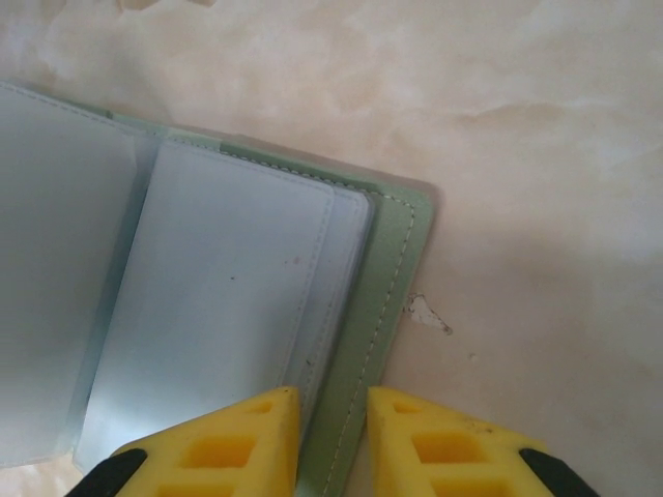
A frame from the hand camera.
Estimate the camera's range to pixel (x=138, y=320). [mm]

110

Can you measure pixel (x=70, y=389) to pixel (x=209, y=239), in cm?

6

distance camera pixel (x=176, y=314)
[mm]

105

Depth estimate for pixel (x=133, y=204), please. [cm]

11

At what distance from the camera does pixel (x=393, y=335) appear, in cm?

9

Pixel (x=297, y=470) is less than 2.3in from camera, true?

no

